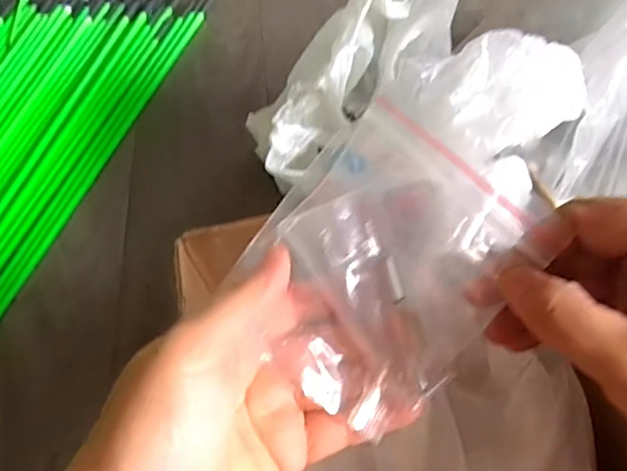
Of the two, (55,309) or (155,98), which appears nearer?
(55,309)

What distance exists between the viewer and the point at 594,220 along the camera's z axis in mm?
194

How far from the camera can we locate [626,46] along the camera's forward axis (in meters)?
0.312

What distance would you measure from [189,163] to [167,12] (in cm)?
23.1

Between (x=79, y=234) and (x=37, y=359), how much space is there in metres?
0.108

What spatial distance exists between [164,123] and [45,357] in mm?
235

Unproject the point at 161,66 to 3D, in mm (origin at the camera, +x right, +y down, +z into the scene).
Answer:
(-153, -170, 585)

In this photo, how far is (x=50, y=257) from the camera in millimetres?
465

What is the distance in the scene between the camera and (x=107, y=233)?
0.467 metres

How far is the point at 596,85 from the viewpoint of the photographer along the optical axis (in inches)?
12.74

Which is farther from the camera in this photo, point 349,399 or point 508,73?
point 508,73

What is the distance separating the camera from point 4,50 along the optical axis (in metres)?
0.614

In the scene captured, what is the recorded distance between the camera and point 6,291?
449 millimetres

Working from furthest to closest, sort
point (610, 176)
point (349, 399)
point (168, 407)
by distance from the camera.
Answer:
1. point (610, 176)
2. point (349, 399)
3. point (168, 407)

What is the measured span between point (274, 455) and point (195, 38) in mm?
499

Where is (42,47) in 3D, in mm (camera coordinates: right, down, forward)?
(-281, -195, 609)

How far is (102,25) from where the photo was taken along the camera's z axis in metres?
0.621

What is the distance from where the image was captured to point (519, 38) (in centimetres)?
30.4

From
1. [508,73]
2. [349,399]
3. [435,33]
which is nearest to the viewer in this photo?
[349,399]

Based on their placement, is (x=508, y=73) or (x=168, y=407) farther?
(x=508, y=73)

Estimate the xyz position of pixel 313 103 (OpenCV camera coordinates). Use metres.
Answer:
(0.000, -0.084, 0.368)

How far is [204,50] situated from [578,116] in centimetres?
40.0

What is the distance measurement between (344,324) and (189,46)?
0.459 meters
